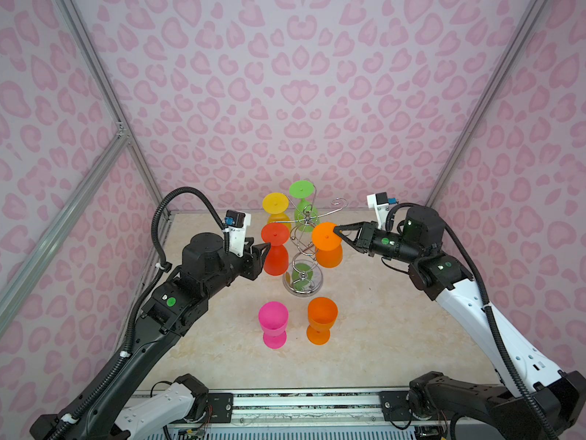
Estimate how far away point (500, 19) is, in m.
0.739
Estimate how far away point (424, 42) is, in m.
0.783
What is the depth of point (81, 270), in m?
0.776
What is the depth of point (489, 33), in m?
0.764
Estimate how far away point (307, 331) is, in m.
0.883
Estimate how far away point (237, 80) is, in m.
0.856
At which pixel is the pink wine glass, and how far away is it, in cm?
(273, 316), 82.7 cm
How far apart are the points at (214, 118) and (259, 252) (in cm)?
59.6
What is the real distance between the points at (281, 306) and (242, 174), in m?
0.589
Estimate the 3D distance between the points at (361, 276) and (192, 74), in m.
0.880
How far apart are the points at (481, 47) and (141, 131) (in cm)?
109.7
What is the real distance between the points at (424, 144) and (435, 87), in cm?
20.4
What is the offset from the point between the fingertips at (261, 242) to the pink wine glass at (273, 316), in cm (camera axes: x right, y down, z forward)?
2.4, 22.8, 16.3
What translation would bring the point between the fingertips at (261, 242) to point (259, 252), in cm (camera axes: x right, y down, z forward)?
0.3, 2.0, -8.0
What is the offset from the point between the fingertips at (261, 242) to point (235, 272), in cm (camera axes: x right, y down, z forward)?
-4.3, 5.8, -10.9
